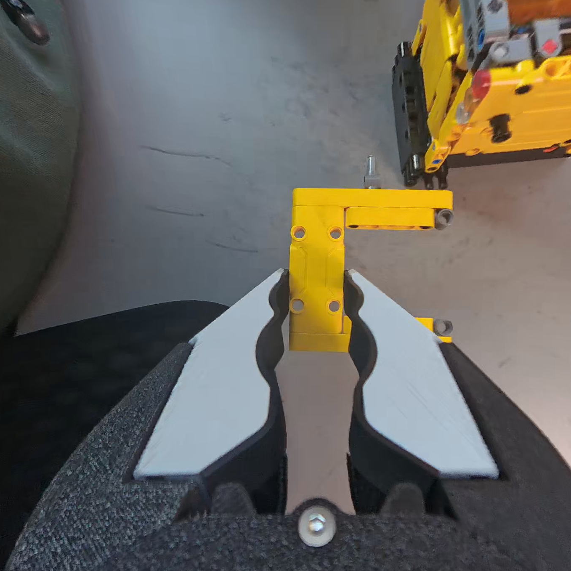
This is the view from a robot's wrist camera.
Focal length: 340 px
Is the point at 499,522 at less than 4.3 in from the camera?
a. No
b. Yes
b
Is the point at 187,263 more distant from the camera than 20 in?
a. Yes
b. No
b
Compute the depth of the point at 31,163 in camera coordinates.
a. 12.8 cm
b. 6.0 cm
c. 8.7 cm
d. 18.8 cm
d
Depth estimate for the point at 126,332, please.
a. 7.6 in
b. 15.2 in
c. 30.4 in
a
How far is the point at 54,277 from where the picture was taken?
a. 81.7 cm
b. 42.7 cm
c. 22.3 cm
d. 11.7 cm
c
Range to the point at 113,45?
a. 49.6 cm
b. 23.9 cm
b
